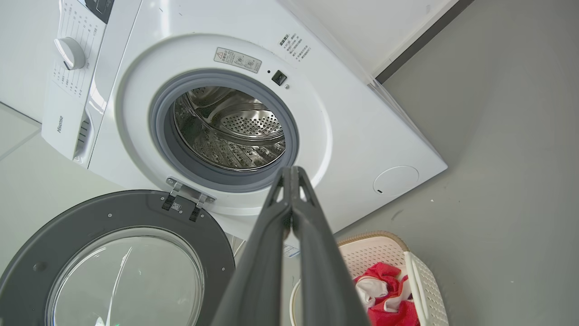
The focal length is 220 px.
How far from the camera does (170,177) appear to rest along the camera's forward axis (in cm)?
61.1

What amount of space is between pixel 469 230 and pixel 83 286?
81.4 centimetres

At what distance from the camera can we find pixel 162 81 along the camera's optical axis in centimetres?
43.4

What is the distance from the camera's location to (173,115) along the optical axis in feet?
1.851

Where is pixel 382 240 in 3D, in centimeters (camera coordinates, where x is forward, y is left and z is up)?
(48.0, -20.5, -17.1)

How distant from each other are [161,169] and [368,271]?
597 mm

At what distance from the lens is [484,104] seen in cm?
58.3

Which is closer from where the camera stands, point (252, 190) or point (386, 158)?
point (386, 158)

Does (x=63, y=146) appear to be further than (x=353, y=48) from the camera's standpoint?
No

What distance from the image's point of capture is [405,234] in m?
0.584

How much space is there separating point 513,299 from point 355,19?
3.052 ft

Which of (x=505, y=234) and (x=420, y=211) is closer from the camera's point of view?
(x=505, y=234)

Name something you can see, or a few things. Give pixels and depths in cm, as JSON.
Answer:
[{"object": "cream laundry basket", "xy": [419, 280], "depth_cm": 36.7}, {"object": "white washing machine", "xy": [362, 131], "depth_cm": 47.7}]

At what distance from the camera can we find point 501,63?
0.594 meters

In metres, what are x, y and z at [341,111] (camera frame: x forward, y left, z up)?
(0.447, -0.108, 0.100)

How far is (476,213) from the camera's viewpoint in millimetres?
478

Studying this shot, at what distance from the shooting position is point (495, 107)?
1.816 ft

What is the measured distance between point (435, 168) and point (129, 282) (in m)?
0.757
